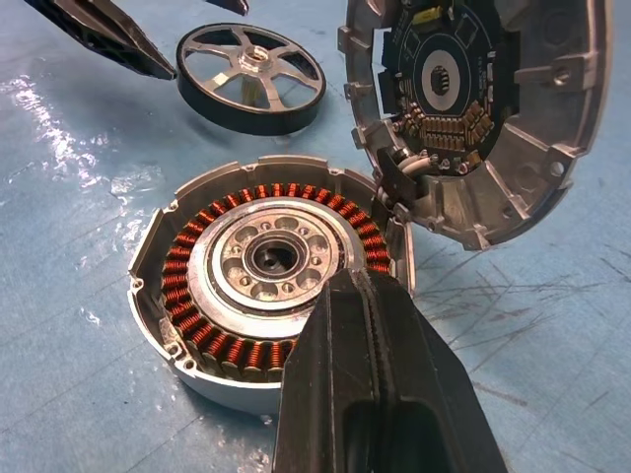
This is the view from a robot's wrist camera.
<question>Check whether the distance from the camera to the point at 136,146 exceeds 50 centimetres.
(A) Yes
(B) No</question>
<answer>(B) No</answer>
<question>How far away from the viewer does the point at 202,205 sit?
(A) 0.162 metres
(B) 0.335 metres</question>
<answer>(A) 0.162 metres</answer>
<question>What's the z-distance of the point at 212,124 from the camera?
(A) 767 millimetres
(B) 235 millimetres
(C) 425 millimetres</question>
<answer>(B) 235 millimetres</answer>
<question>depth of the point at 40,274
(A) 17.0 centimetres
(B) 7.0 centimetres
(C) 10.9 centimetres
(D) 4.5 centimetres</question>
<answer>(A) 17.0 centimetres</answer>
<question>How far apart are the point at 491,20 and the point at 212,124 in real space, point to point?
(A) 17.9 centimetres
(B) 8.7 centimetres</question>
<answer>(A) 17.9 centimetres</answer>
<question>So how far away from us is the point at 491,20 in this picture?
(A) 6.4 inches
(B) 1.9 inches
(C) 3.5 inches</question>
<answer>(C) 3.5 inches</answer>
